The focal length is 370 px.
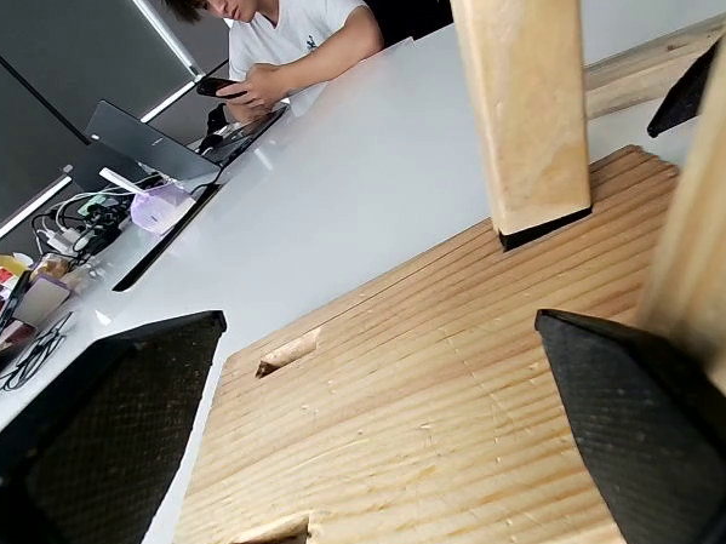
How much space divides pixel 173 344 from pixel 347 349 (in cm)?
10.1

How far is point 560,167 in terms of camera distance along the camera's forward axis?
0.482 ft

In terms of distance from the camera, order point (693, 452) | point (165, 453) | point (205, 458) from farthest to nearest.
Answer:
point (205, 458) > point (165, 453) > point (693, 452)

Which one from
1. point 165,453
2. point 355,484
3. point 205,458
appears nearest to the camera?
point 165,453

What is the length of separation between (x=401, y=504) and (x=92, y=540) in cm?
8.1

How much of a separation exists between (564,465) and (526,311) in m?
0.055

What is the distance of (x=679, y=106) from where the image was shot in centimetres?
16.4

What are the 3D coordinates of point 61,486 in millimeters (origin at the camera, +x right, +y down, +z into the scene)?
(-40, 29, 48)

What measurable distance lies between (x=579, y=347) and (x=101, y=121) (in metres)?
1.037

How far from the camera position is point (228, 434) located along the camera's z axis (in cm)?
16.9

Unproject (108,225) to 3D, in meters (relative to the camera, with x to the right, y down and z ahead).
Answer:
(-0.682, -0.122, 1.008)

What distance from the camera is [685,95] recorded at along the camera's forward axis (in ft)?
0.533

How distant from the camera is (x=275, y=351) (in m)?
0.199

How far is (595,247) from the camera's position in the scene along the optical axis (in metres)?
0.138

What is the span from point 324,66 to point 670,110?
819mm

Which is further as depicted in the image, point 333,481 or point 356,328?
point 356,328

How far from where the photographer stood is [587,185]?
0.150 metres

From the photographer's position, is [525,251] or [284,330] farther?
[284,330]

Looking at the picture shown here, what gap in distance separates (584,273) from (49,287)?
0.912m

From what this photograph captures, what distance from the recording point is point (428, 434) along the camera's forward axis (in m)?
0.118

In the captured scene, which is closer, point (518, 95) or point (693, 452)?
point (693, 452)

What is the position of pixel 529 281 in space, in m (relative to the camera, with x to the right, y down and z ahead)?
(0.065, 0.004, 0.143)

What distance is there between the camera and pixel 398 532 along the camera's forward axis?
3.97 inches
